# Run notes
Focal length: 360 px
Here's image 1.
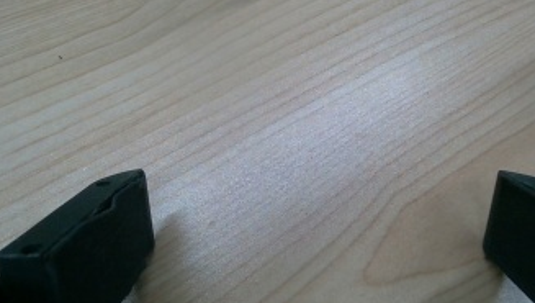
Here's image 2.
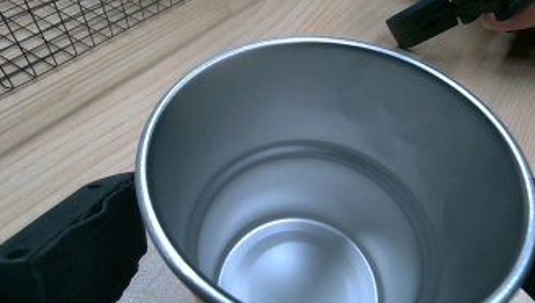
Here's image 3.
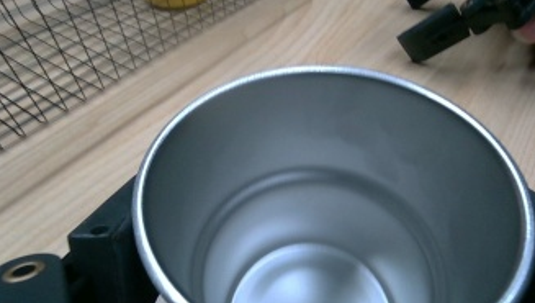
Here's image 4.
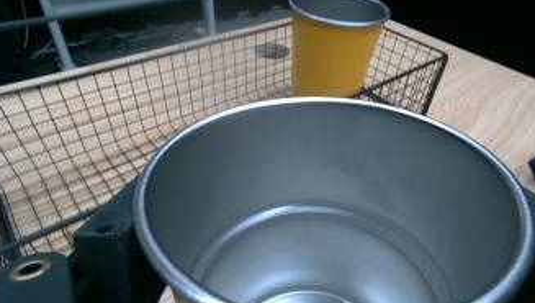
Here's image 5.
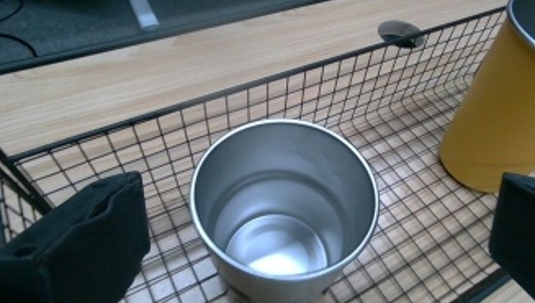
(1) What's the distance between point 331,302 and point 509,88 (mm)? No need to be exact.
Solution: About 154 millimeters
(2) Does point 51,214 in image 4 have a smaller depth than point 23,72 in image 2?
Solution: No
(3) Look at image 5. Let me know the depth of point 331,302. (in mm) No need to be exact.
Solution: About 200 millimeters
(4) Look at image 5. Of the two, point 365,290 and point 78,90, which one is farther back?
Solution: Point 78,90
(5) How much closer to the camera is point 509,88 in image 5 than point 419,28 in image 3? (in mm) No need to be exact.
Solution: 37 millimeters
